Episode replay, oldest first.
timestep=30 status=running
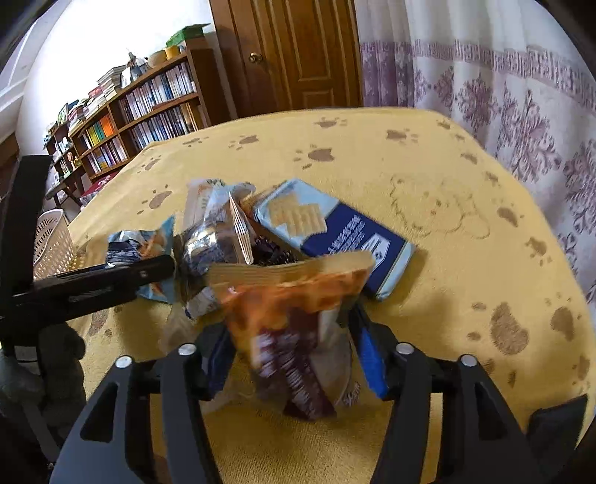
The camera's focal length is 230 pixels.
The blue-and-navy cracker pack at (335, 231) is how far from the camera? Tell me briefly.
Estimated at 16 cm.
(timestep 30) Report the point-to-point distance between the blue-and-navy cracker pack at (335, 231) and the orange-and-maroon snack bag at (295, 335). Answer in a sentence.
It comes to 9 cm.
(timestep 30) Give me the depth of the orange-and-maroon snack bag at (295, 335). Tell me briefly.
8 cm, roughly.
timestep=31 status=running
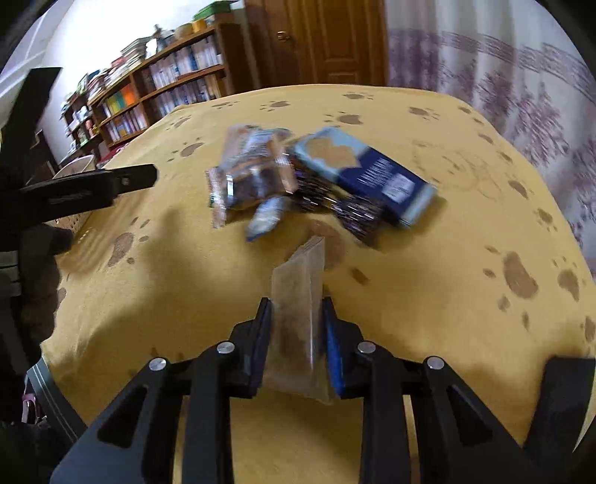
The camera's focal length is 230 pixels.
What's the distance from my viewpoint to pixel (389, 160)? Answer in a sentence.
It's about 17 cm away.
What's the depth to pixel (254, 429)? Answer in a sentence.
The depth is 9 cm.
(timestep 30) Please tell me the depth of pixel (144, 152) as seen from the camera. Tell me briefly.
Maybe 47 cm.
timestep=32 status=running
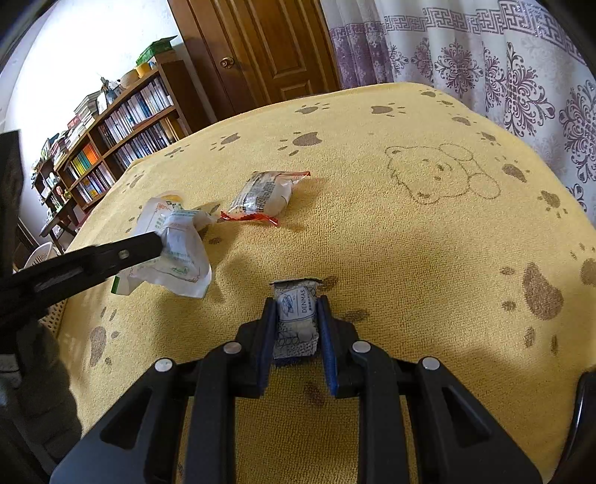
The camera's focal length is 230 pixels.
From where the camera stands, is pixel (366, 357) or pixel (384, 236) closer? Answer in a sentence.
The closer one is pixel (366, 357).
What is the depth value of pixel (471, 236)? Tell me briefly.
Close to 12 cm.
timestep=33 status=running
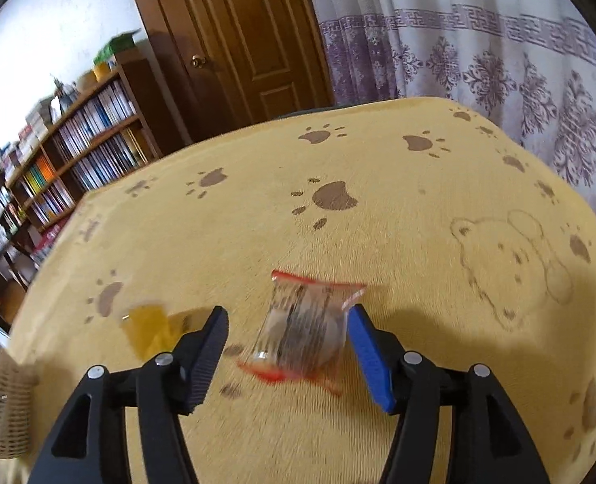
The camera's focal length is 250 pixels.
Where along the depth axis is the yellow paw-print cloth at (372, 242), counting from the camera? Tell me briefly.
18 cm.
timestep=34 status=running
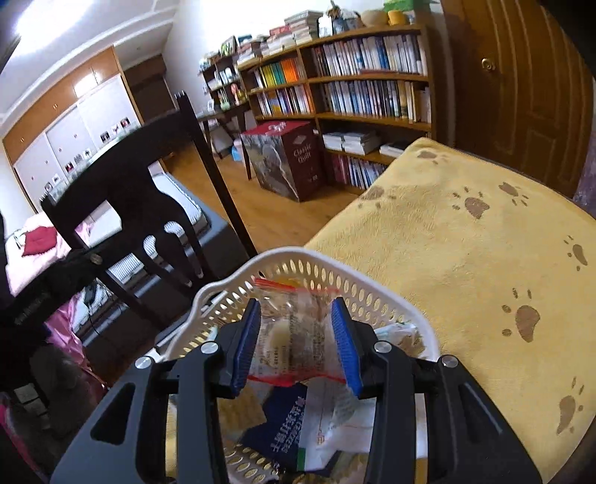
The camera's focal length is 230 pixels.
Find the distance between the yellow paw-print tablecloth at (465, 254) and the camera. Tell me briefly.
Somewhere near 21 cm.
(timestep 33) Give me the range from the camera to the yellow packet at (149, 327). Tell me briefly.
13 cm.
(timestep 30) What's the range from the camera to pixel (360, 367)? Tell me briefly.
Around 12 cm.
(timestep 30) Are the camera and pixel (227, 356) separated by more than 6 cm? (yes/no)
Yes
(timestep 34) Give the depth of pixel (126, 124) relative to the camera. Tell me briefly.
247 cm or so.
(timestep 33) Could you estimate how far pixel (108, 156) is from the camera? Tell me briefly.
Looks like 102 cm.
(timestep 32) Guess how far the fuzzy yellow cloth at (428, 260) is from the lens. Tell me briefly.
Estimated at 12 cm.
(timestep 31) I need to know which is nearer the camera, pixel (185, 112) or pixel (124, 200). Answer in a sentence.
Pixel (124, 200) sits closer.
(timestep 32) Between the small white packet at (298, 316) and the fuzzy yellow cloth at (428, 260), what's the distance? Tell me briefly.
~9 cm
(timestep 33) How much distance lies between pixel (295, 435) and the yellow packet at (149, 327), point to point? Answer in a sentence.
That's roughly 11 cm.
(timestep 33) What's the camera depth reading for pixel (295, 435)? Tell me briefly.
Maybe 10 cm.
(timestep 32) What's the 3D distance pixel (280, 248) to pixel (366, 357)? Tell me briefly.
roughly 11 cm
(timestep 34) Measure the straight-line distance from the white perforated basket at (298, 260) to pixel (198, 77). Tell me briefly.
roughly 372 cm
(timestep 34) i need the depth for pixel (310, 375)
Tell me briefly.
About 11 cm.
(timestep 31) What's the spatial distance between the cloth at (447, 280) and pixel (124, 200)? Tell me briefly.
Somewhere around 38 cm.
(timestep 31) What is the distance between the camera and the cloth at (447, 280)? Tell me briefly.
13 cm from the camera.
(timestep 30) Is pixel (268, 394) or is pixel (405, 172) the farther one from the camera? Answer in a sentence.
It's pixel (405, 172).
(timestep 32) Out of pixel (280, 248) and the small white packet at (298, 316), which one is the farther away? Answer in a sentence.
It would be pixel (280, 248).
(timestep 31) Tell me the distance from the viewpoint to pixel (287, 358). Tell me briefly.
Around 10 cm.
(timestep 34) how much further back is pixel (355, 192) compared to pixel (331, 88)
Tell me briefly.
Just about 40 cm.
